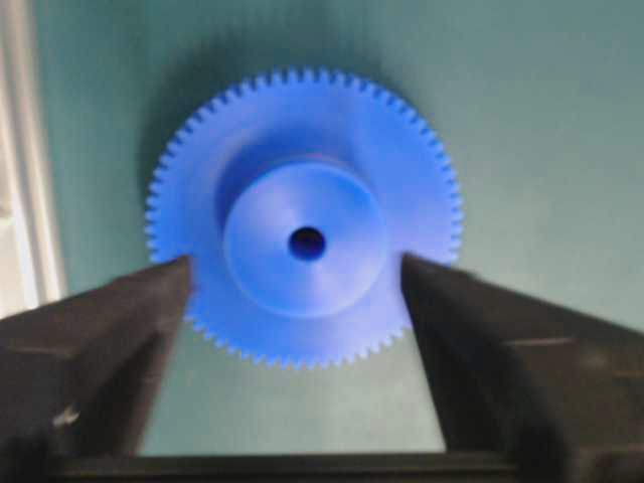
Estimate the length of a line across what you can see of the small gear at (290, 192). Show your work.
Actual size ~ 10.3 cm
Edge pixels: (226, 89), (385, 343)
Apparent size = sqrt((385 - 226)**2 + (343 - 89)**2) = 300 px
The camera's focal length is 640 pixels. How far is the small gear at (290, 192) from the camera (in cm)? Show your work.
Distance = focal length * actual size / apparent size = 640 * 10.3 / 300 = 22.0 cm
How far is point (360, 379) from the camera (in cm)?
24.9
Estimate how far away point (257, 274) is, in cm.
20.6
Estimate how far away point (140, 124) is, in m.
0.21
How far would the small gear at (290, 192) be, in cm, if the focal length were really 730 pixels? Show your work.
Distance = focal length * actual size / apparent size = 730 * 10.3 / 300 = 25.1 cm
